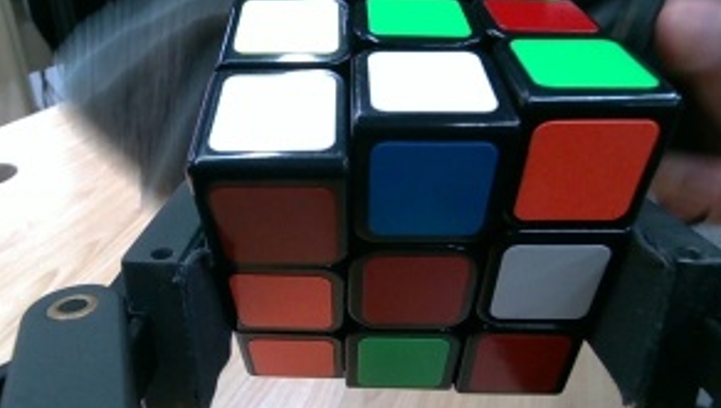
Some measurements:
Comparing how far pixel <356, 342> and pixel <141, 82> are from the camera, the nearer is pixel <356, 342>.
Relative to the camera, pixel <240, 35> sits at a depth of 8.3 centimetres.
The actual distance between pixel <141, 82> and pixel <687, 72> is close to 15.5 centimetres.
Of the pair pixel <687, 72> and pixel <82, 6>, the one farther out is pixel <82, 6>.
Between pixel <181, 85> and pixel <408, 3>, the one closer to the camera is pixel <408, 3>.
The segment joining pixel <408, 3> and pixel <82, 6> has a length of 149.7 centimetres.
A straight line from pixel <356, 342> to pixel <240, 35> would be 5.4 centimetres long.
